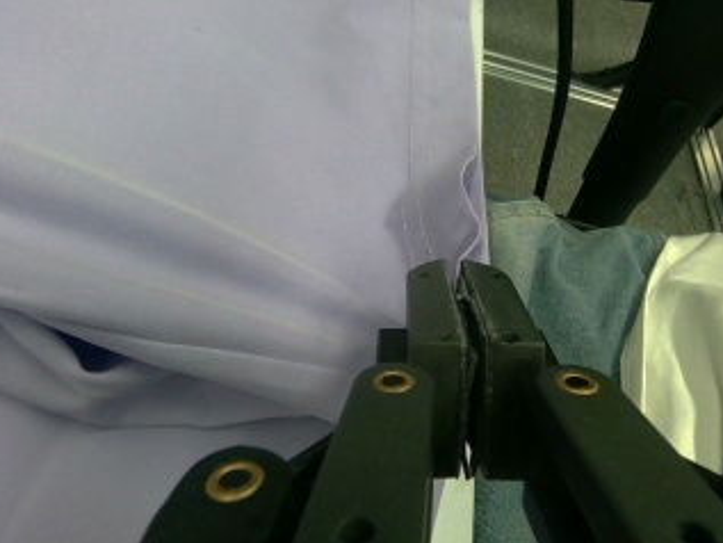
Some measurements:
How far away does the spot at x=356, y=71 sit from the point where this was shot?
0.196 m.
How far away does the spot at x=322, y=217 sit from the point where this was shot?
0.161 m.
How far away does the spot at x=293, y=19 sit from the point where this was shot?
0.202 m.
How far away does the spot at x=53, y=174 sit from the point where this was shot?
0.138 m.
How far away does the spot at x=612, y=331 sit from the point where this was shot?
0.247 m.
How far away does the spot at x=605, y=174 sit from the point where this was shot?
0.406 m.
